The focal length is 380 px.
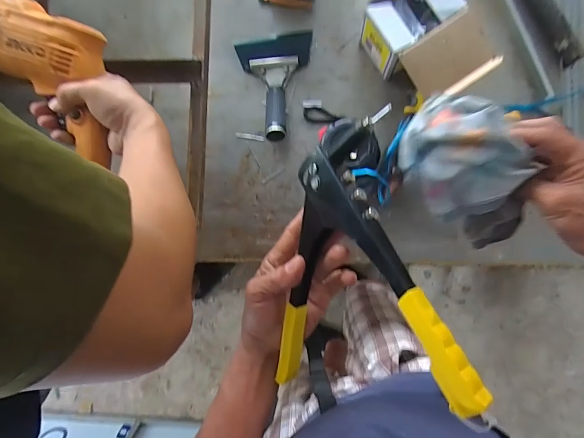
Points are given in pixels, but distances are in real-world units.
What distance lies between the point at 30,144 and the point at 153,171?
0.683ft

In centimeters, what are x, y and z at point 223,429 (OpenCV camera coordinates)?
(-6.5, 20.1, 35.8)

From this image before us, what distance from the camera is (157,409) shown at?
1.305m

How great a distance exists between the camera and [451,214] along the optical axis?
14.32 inches

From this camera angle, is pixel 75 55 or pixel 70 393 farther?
pixel 70 393

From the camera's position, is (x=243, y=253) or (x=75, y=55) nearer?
(x=75, y=55)

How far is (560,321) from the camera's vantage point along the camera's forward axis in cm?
124.0

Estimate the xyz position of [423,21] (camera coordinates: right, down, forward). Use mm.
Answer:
(176, -266, 505)

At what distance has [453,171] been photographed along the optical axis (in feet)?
1.105

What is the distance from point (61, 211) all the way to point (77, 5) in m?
0.612

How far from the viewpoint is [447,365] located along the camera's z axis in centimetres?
25.9

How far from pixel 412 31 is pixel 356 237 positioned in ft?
1.124

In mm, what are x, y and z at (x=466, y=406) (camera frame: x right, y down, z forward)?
(116, 125, 249)

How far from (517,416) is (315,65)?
130.3cm

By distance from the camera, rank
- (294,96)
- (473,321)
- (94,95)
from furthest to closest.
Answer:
(473,321)
(294,96)
(94,95)

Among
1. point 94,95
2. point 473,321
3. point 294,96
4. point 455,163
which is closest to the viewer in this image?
point 455,163

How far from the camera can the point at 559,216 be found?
333mm

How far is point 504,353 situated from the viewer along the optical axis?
1239 mm

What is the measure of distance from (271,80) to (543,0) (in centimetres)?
41.0

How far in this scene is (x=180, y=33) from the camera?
605 mm

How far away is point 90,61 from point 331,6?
0.356 m

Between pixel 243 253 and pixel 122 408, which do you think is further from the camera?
pixel 122 408

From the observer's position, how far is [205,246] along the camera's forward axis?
1.863ft
